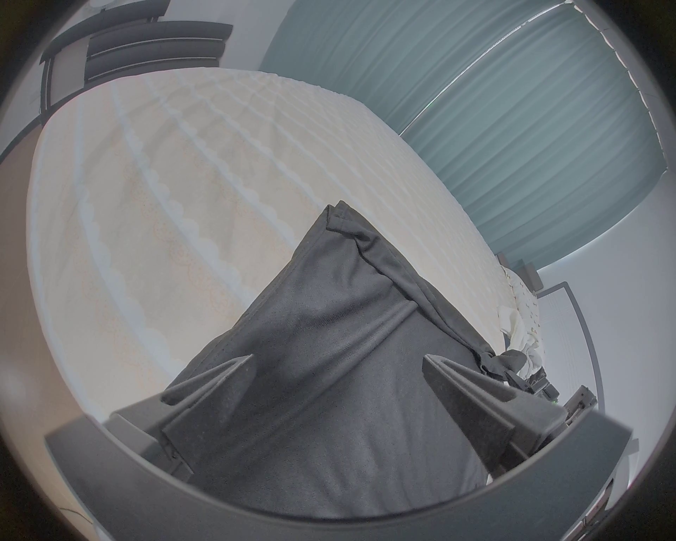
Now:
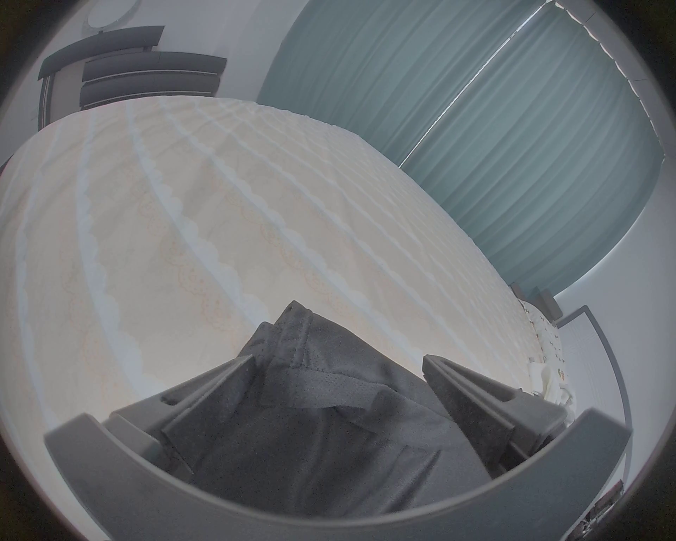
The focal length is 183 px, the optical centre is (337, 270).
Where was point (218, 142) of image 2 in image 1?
[270, 112]
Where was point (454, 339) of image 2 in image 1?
[427, 253]
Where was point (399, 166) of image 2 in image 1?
[400, 134]
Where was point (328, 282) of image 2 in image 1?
[352, 200]
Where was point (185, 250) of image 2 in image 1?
[282, 174]
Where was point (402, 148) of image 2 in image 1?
[404, 118]
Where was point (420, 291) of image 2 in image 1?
[405, 220]
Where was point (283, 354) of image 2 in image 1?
[338, 220]
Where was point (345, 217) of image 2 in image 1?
[358, 170]
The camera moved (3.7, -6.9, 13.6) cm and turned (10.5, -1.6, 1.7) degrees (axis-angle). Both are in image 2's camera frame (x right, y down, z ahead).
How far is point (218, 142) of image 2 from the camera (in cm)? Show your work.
Same point in image 1: (270, 112)
Lens distortion: too large to triangulate
Depth by eye ~ 19.8 cm
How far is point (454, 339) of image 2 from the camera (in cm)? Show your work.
Same point in image 1: (427, 253)
Lens distortion: too large to triangulate
Depth by eye ~ 21.2 cm
